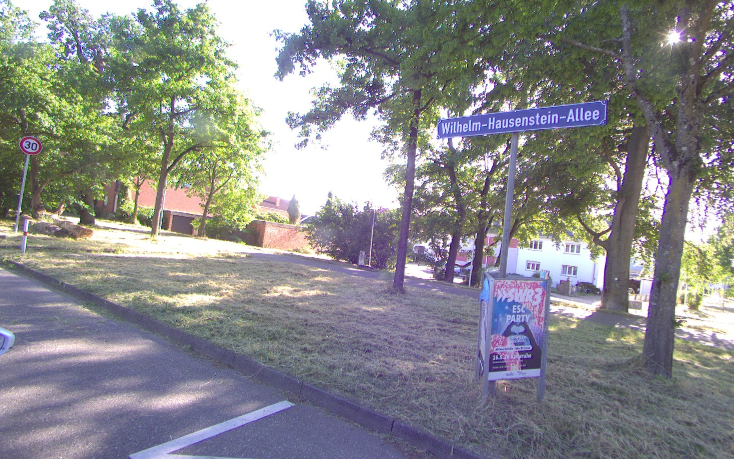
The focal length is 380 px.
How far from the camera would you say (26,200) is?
793 inches

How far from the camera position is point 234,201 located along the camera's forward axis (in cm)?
3097

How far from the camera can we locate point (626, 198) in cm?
1416

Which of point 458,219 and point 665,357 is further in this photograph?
point 458,219

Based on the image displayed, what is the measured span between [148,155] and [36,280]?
15320 mm

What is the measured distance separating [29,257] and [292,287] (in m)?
5.96

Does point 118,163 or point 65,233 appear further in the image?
point 118,163

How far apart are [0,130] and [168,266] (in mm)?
13145

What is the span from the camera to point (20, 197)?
1988 centimetres

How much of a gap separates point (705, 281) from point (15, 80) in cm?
3114

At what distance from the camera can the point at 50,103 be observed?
52.3 ft

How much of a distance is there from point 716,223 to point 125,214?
46.0 meters

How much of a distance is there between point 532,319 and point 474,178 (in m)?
24.7

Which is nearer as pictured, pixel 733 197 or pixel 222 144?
pixel 733 197

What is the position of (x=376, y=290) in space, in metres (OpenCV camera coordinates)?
(0.23, 1.41, 10.92)

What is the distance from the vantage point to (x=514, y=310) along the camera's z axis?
3.40m

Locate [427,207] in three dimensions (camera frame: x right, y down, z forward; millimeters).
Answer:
(4232, -2257, 27101)

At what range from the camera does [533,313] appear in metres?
3.51

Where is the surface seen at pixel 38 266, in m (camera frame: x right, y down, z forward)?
(-6.87, 0.53, 7.86)

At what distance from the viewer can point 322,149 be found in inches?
472

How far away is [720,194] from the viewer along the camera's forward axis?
14.1 meters

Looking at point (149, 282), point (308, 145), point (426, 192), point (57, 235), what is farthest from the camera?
point (426, 192)

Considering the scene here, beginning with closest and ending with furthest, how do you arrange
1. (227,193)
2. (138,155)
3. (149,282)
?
(149,282) < (138,155) < (227,193)
